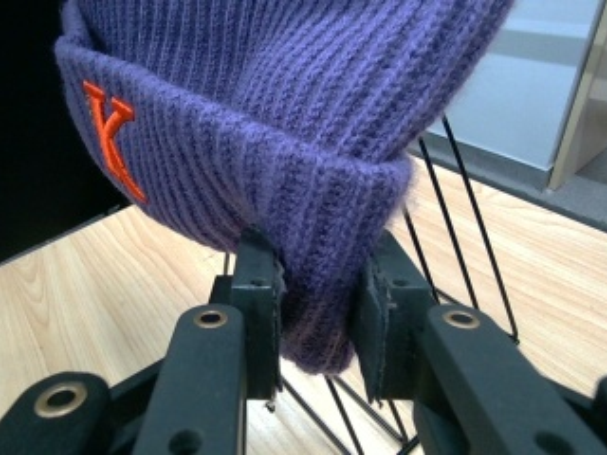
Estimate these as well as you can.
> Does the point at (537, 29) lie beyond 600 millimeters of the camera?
Yes
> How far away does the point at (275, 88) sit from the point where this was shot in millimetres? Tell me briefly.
That's 79 millimeters.
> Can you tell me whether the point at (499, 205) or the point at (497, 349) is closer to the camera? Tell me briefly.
Looks like the point at (497, 349).
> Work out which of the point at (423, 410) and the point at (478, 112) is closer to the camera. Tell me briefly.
The point at (423, 410) sits closer.
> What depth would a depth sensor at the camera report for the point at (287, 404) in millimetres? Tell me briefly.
Somewhere near 306 millimeters.
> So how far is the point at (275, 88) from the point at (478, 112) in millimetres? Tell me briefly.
They're about 1608 millimeters apart.
